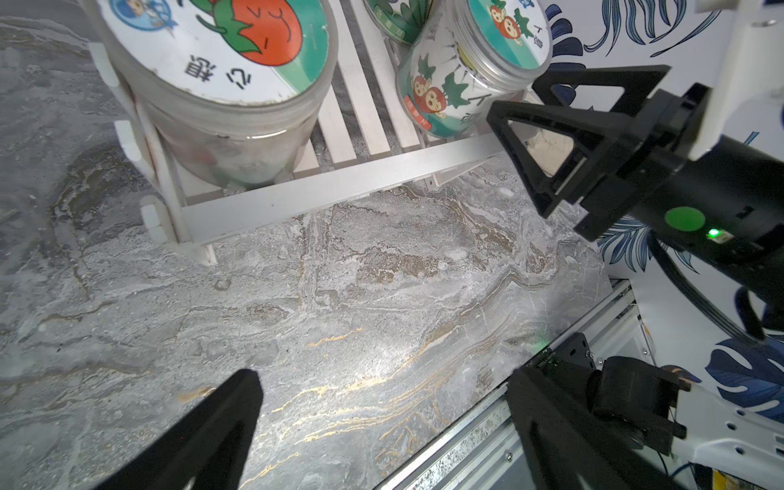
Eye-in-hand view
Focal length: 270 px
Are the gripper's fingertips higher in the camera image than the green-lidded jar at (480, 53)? No.
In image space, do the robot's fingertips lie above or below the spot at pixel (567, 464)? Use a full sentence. In the picture, the robot's fingertips are above the spot at pixel (567, 464).
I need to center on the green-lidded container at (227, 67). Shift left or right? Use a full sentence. To center on the green-lidded container at (227, 67), the arm must translate left.
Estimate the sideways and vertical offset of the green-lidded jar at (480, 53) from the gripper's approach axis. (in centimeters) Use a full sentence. Aligning the claw with the green-lidded jar at (480, 53) in the gripper's own frame takes 5.9 cm right and 10.3 cm up.
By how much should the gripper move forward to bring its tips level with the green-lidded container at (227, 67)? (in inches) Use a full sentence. Along the gripper's pointing direction, the green-lidded container at (227, 67) lies ahead of the fingertips by 1.9 in.
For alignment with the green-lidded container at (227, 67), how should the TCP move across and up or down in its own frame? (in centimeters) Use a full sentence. The in-plane displacement from the gripper axis to the green-lidded container at (227, 67) amounts to 5.7 cm left and 9.2 cm up.
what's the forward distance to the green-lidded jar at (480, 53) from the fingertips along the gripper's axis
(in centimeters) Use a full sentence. Depth-wise, along the approach, the green-lidded jar at (480, 53) lies in front of the fingers by 13.8 cm.
